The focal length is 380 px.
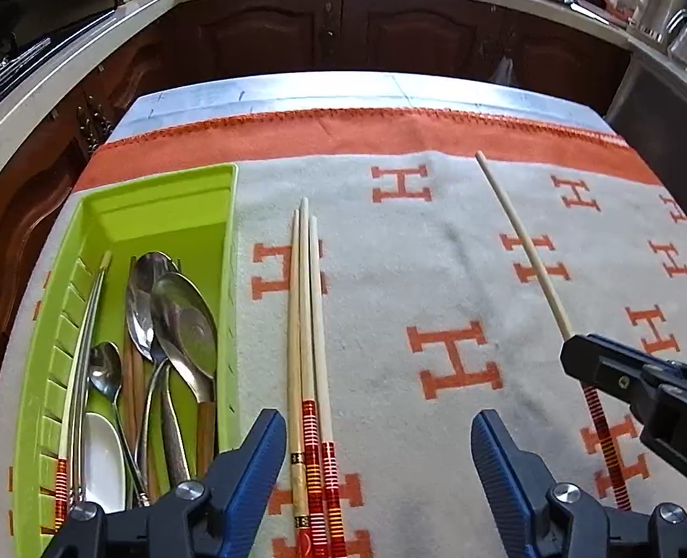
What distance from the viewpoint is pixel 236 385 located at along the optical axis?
18.1cm

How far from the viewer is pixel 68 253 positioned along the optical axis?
19.5cm

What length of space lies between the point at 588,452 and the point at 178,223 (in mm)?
301

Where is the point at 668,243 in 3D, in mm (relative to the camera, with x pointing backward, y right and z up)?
(-282, 328, 49)

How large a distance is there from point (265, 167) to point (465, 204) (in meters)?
0.16

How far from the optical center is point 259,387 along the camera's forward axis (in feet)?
0.62

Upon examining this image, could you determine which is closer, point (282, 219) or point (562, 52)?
point (282, 219)

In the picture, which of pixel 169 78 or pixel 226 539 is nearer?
pixel 226 539

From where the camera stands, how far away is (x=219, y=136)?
1.093ft

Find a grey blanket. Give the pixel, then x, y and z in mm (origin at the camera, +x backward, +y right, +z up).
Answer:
(425, 287), at (-232, 51, -5)

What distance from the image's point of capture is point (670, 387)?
3.00 inches

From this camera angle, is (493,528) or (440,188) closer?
(493,528)

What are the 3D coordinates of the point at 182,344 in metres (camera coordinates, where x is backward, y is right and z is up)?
(-0.185, -0.085, -0.032)

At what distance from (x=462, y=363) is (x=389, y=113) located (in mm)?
269

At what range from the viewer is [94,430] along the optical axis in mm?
160

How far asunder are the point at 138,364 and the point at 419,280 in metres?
0.17

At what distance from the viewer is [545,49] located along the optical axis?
71.5 centimetres

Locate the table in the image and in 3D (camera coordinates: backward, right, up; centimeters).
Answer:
(313, 94), at (-39.6, -3.7, 21.0)

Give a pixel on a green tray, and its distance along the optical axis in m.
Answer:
(159,199), 0.234 m

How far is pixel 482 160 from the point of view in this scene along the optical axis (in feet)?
1.02
